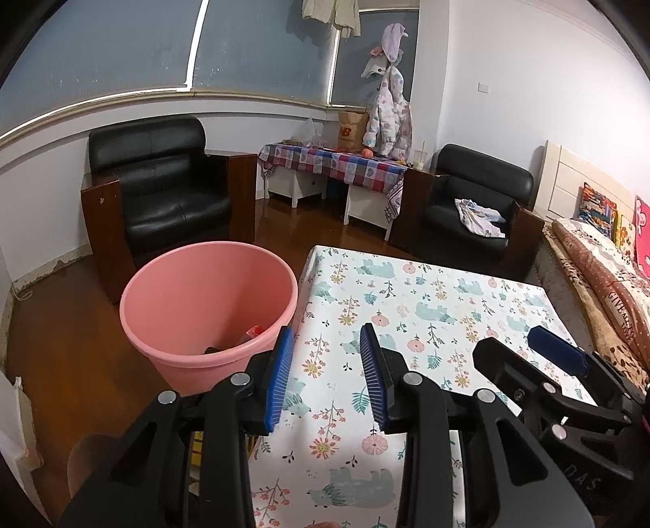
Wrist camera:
Q: How distant is the spot at pixel (212, 150) from the table @ (466, 301) in inches?
A: 61.1 in.
Q: Which one is more distant from the lens: the spot at pixel (212, 150) or the pink bin @ (170, 309)?
A: The spot at pixel (212, 150).
Q: Would the table @ (466, 301) be farther from the viewpoint than the spot at pixel (498, 139)? Yes or no?
A: No.
Q: Tell me the distance from the viewpoint to the spot at pixel (528, 278). Measure in inches.
A: 43.0 in.
Q: Which is further into the scene, the spot at pixel (343, 59) or the spot at pixel (193, 233)?
A: The spot at pixel (343, 59).
Q: Camera-to-spot at pixel (477, 208) range in inches?
A: 53.5 in.
